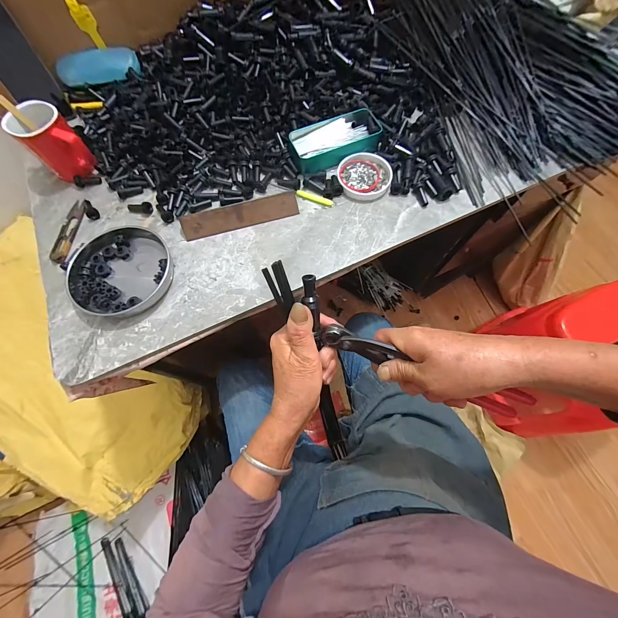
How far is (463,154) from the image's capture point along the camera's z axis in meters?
0.489

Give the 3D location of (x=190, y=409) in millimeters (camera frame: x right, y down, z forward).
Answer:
(-352, 299, 828)

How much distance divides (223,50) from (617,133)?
71.2cm

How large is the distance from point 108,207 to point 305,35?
1.666ft

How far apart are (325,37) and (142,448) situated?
107.9 cm

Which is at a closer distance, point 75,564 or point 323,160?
point 323,160

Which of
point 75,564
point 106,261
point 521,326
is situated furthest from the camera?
point 75,564

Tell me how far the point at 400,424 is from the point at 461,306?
37.34 inches

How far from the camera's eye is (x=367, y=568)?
0.764 ft

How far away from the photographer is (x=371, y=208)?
0.458 metres

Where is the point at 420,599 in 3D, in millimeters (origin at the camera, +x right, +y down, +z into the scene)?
(79, 207, 198)

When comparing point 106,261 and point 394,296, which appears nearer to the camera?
point 106,261

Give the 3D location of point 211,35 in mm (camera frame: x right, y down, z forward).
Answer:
(-184, -517, 524)

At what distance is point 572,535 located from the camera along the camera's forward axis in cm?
99.2

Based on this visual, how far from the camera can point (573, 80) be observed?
489 mm

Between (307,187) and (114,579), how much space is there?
1398 mm

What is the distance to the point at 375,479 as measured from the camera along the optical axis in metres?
0.374

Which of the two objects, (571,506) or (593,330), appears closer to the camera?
(593,330)

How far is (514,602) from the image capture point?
17.8 cm

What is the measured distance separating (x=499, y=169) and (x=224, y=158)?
48.0cm

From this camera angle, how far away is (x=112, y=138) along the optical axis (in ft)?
1.642

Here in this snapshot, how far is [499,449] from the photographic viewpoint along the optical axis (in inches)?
40.07

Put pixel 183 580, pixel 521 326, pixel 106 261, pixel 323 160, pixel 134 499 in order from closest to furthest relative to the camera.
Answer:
pixel 183 580, pixel 106 261, pixel 323 160, pixel 134 499, pixel 521 326
